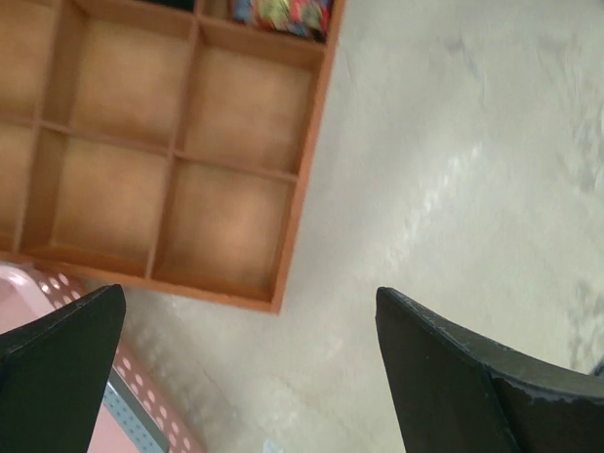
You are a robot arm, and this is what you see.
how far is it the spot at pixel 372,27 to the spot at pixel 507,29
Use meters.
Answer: ~0.106 m
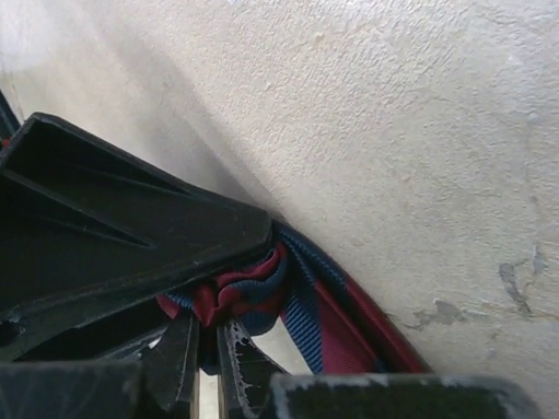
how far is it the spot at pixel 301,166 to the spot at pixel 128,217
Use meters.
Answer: ~0.053 m
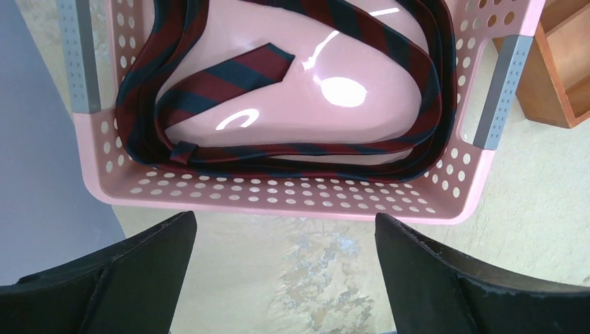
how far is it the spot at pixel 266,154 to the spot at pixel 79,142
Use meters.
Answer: ~0.136 m
